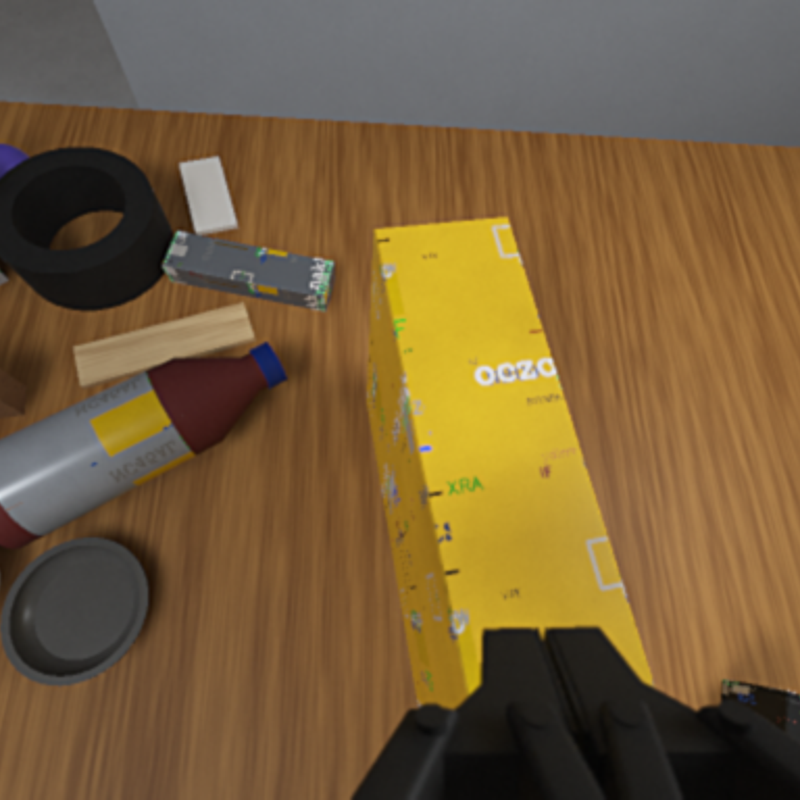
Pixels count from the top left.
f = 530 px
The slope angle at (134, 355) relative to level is 0 deg.
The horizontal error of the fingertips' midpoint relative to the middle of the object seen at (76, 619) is 20.2 centimetres.
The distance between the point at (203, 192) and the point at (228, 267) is 9.5 centimetres.
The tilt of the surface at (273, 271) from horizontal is 0 deg.
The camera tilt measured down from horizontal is 68 deg.
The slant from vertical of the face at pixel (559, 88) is 0 deg.
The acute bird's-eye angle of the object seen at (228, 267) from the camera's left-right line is 10 deg.
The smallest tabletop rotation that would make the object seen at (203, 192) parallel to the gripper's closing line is 72 deg.
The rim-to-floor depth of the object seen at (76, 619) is 1.1 centimetres.
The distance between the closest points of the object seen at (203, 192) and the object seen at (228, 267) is 1.4 centimetres.
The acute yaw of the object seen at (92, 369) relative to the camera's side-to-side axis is 21 deg.
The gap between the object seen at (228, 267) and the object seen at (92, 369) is 0.9 centimetres.
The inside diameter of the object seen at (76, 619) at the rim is 7.2 centimetres.
